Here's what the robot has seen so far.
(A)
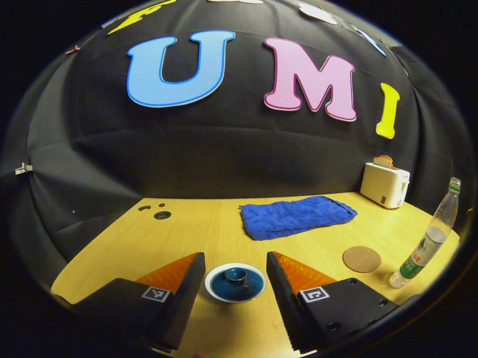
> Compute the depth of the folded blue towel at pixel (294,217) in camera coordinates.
About 39.5 centimetres
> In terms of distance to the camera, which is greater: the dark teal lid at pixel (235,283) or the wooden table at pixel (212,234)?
The wooden table
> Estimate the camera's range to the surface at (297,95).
About 37.9 centimetres
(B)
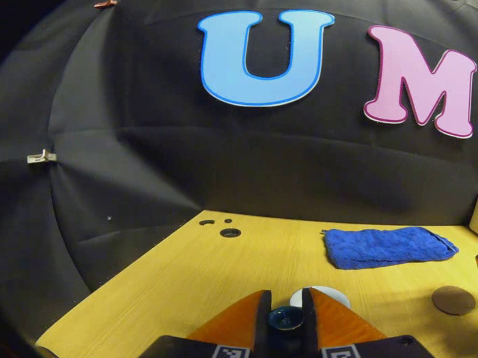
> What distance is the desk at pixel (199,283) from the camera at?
About 34.4 centimetres
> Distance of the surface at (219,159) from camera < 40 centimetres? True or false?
False
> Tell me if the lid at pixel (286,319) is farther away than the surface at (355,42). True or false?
False
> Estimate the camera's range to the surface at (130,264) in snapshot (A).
About 22.1 centimetres
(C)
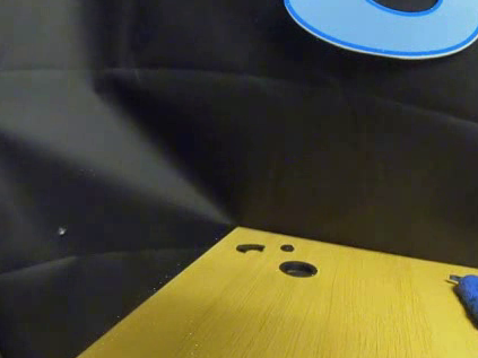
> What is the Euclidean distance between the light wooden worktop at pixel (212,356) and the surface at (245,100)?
About 40.4 centimetres
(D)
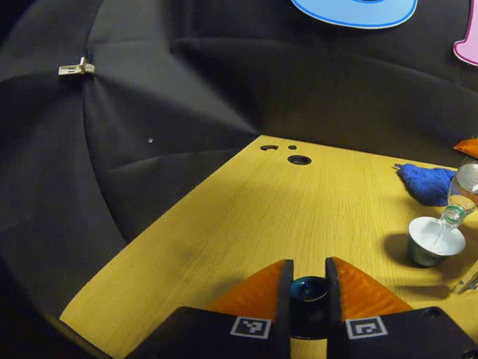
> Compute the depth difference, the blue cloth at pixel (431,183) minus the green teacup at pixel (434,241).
About 13.5 centimetres
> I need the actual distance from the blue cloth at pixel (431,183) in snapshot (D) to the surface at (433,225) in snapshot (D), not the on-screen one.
About 18.4 centimetres
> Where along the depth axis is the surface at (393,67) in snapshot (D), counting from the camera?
About 34.8 centimetres
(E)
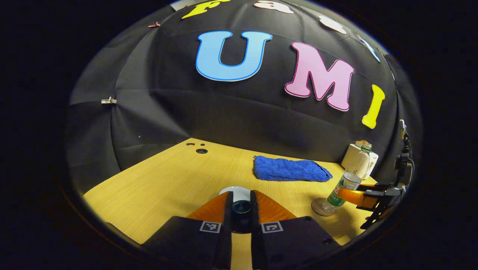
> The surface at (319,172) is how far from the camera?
About 39.7 centimetres
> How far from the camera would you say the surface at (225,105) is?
About 50.7 centimetres
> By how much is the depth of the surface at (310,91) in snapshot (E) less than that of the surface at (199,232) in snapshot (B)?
16.8 centimetres
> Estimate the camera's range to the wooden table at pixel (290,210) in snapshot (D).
About 33.7 centimetres
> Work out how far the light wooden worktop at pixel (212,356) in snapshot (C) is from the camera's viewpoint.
About 28.7 centimetres
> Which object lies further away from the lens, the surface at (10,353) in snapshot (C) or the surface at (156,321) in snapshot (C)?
The surface at (10,353) in snapshot (C)
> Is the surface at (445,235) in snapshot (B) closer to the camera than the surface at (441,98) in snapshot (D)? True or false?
False
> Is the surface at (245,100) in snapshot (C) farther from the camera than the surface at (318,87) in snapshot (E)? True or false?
True
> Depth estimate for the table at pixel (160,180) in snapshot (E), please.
About 27.4 centimetres
